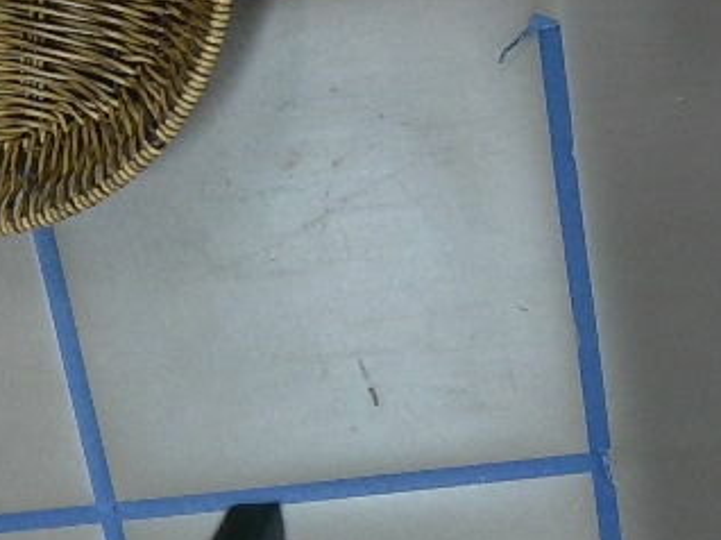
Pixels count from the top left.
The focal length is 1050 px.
<question>What distance is the spot at pixel column 30, row 454 from the camera at? Use centimetres.</question>
<answer>Roughly 52.6 cm from the viewpoint.</answer>
<question>Guess how far the spot at pixel column 588, row 436 is from the lens. Use centimetres.</question>
<answer>Maybe 47.7 cm.</answer>
<question>i need the depth for the spot at pixel column 141, row 191
Use centimetres.</question>
<answer>That's 47.9 cm.</answer>
<question>The spot at pixel column 515, row 268 — depth? Use centimetres.</question>
<answer>Depth: 46.0 cm.</answer>
<question>Depth estimate for the spot at pixel column 418, row 302, please. Use centimetres.</question>
<answer>I'd estimate 47.2 cm.</answer>
<question>What's the 3D distance the spot at pixel column 588, row 436 to the spot at pixel column 465, row 411? Use centimetres.</question>
<answer>Estimated: 5.7 cm.</answer>
